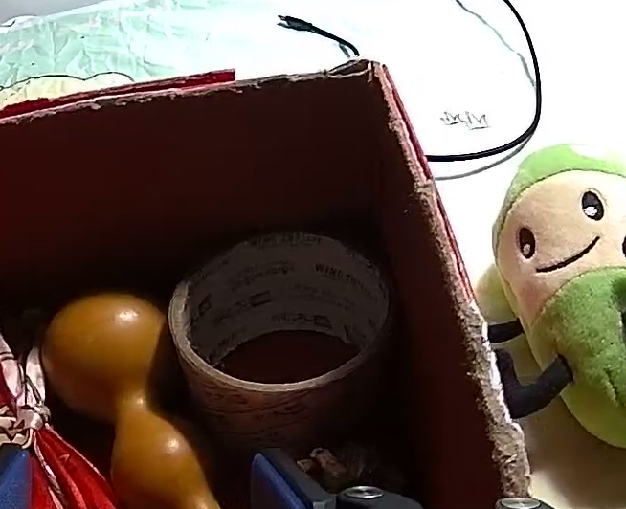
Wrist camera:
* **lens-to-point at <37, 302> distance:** 30.4 cm.
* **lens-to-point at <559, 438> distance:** 28.4 cm.
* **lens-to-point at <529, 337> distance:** 28.9 cm.
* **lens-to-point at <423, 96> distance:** 47.4 cm.
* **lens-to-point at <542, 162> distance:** 30.3 cm.
